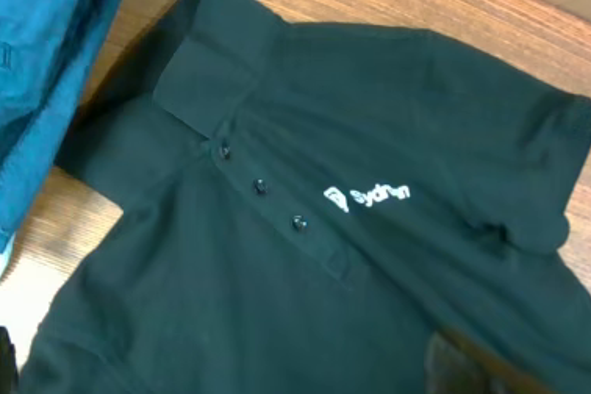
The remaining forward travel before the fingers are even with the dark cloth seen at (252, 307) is 21.7 centimetres.
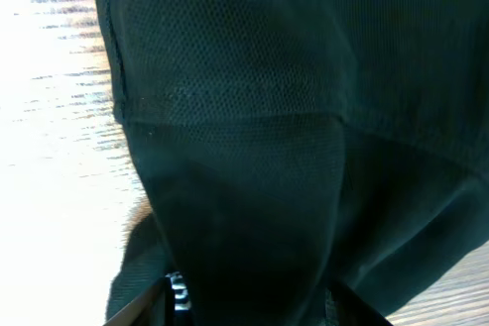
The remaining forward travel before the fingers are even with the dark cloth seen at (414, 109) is 3.9 centimetres.
